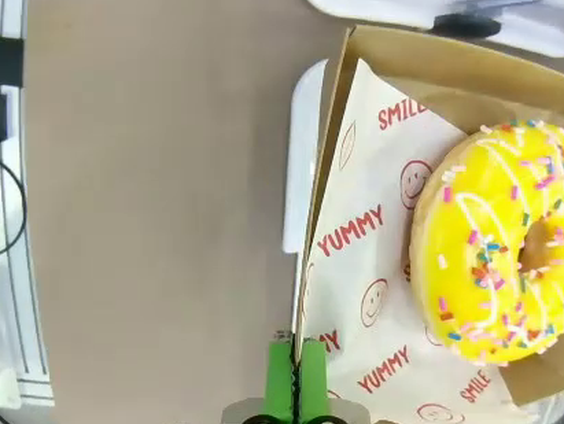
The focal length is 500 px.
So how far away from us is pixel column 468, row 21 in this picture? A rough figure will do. around 37 cm
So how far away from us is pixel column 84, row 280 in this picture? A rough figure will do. around 47 cm
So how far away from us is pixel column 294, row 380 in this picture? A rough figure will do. around 13 cm
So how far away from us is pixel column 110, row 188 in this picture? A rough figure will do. around 45 cm
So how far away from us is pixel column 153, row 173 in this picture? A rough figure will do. around 45 cm
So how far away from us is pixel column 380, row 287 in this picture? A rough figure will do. around 18 cm
